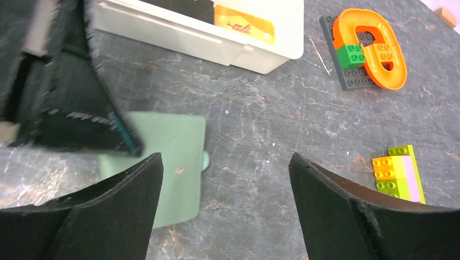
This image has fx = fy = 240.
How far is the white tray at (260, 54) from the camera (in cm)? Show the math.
Real span ≈ 20.0 cm
Edge pixels: (125, 37), (302, 37)
Span in pixels = 302 - 125 = 177 px
Depth = focal length · real span / span in pixels = 240 · 20.0 / 177 = 27.1 cm
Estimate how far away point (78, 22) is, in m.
0.134
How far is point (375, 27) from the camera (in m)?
0.388
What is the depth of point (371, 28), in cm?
39.1
